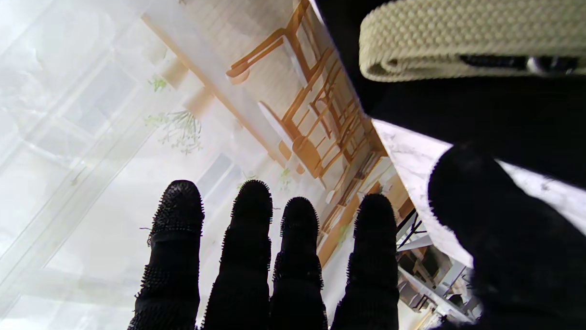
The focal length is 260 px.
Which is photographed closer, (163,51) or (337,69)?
(163,51)

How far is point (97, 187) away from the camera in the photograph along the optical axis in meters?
0.366

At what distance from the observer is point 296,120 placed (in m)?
0.618

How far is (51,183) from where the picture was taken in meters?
0.327

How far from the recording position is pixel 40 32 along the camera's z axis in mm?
280

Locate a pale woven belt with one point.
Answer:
(467, 42)

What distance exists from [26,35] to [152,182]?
232mm

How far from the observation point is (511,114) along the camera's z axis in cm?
15.6

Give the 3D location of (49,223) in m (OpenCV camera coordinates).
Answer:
(-0.330, 0.080, 0.338)

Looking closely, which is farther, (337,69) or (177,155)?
(337,69)

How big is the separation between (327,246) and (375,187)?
1.169 feet

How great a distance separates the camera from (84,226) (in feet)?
1.214

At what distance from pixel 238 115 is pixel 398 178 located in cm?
103.0

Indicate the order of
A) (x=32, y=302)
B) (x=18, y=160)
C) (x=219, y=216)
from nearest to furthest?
(x=18, y=160), (x=32, y=302), (x=219, y=216)

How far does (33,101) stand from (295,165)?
0.498m

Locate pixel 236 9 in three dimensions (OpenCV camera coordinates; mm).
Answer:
(-92, -252, 427)

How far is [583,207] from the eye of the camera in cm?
34.4

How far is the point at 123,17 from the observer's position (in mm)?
327
